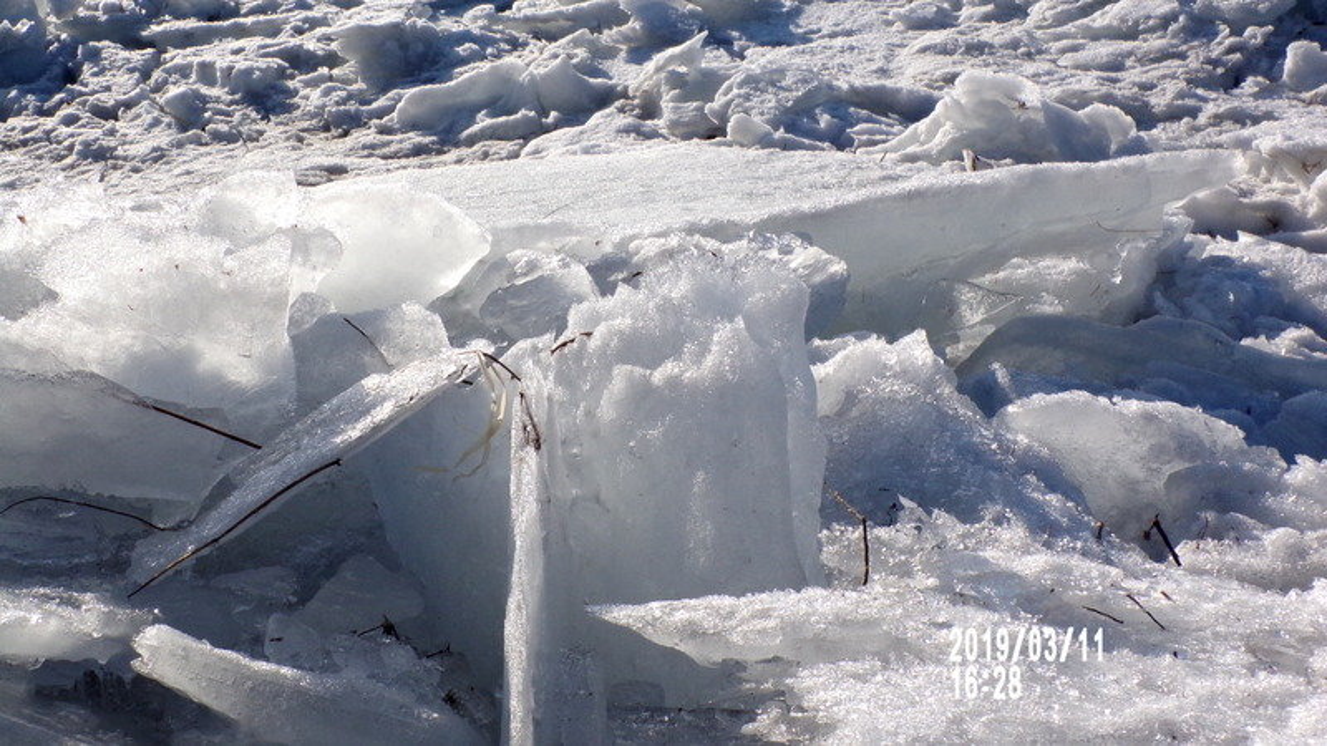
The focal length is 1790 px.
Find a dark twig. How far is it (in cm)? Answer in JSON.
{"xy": [233, 526], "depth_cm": 171.6}
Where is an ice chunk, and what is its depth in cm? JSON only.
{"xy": [836, 211], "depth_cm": 255.7}
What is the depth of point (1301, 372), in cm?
244.5
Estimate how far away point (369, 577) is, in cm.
180.8
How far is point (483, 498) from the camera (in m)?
1.802
